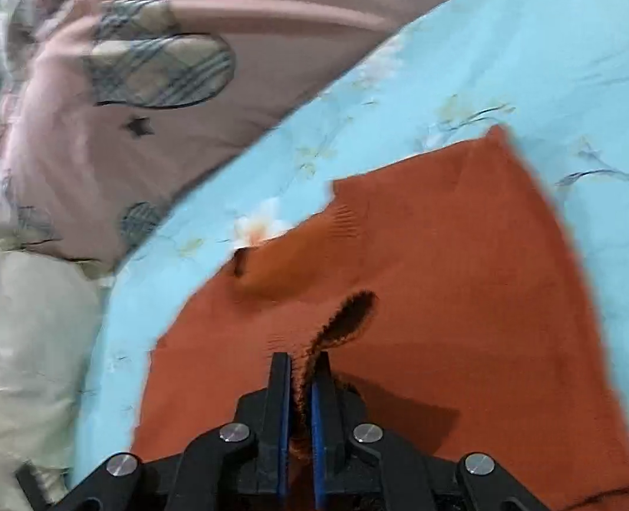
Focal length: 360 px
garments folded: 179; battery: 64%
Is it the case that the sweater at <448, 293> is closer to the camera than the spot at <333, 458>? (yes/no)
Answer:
no
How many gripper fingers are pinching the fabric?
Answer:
Two fingers are pinching it.
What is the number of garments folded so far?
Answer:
179 garments
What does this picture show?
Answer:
A black two-fingered gripper is holding part of a rust-orange knitted garment that lies on a light blue floral sheet.
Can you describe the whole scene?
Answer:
A rust-orange knitted garment is spread on a light blue sheet with a floral pattern, and a black gripper at the bottom pinches a bit of its ribbed edge. At the upper left is pink fabric with plaid patches and a dark star, and below it is something pale and soft, like a cushion.
